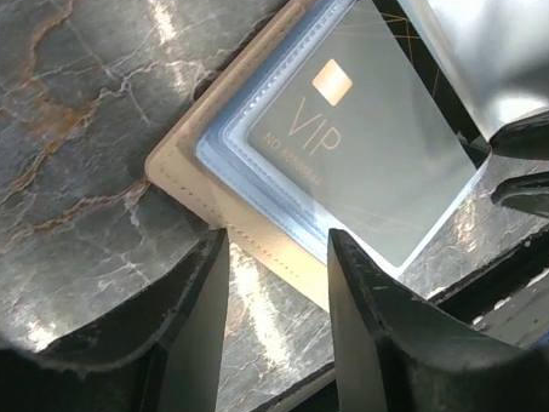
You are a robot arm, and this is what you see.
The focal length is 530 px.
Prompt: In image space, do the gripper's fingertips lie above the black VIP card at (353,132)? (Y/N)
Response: N.

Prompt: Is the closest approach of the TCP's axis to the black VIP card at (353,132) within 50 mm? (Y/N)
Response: Y

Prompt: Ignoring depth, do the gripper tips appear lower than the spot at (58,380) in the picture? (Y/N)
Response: N.

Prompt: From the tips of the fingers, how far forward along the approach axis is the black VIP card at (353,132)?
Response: The black VIP card at (353,132): 2.3 cm.

